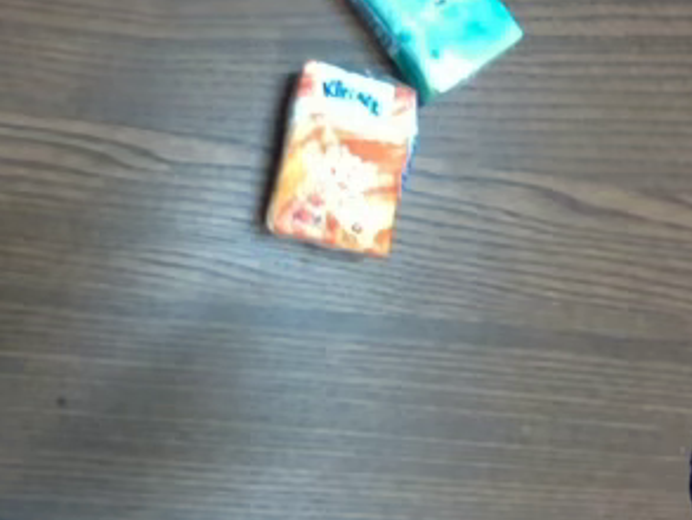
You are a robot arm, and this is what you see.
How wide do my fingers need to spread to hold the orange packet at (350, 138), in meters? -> 0.05 m
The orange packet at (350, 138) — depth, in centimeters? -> 32 cm
